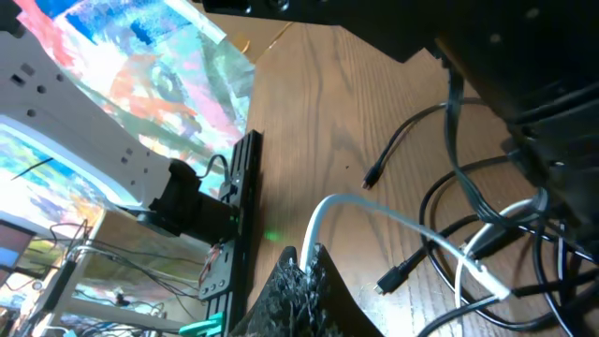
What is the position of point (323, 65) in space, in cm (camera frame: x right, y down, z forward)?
(4.7, -18.0, 54.1)

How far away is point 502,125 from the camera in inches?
9.82

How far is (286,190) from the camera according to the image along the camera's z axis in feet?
1.43

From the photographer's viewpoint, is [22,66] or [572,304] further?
[22,66]

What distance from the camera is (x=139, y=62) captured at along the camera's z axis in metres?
0.89

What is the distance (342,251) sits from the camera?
0.31 m

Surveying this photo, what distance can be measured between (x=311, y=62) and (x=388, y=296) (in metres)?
0.46

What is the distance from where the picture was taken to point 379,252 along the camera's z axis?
10.88 inches

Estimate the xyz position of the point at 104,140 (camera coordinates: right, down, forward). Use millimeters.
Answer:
(-187, -25, 293)

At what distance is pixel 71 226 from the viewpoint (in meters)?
1.51

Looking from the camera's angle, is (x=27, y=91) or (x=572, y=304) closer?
(x=572, y=304)

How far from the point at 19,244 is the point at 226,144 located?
1025mm

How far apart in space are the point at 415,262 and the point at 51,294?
145.5 centimetres

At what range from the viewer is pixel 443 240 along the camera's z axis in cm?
23.8

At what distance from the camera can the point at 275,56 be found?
2.478 ft

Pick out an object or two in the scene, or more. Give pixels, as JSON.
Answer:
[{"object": "white cable", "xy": [393, 217]}]

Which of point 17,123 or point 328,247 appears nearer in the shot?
point 17,123

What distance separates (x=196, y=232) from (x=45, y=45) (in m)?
0.85
